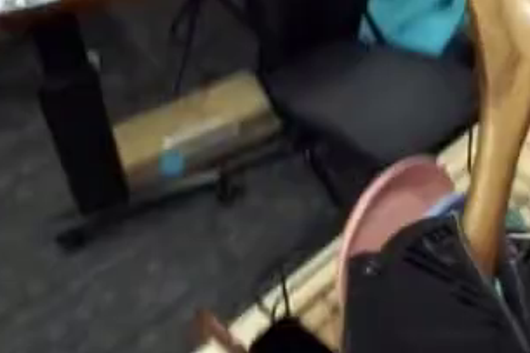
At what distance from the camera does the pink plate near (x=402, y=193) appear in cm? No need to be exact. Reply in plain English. That's 60 centimeters.
